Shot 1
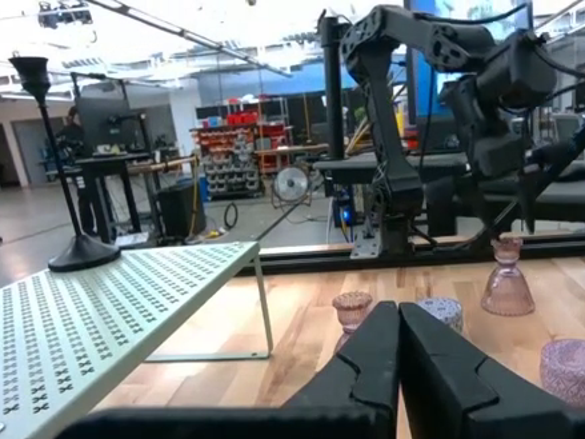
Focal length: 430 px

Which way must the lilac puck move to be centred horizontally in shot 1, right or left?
left
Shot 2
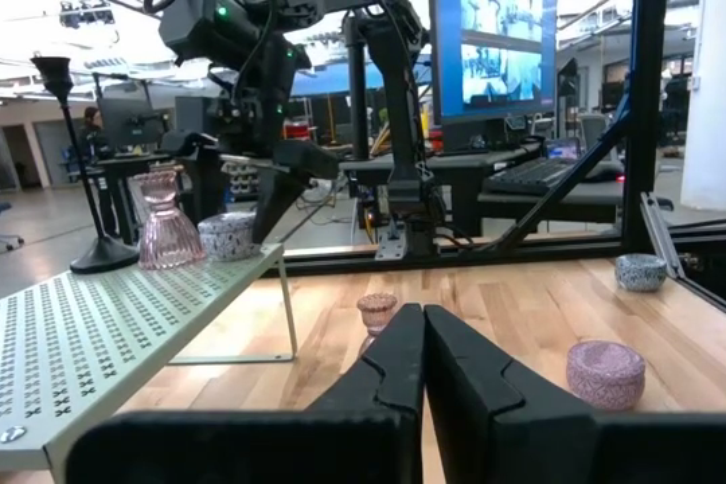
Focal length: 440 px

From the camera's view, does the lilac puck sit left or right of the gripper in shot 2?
right
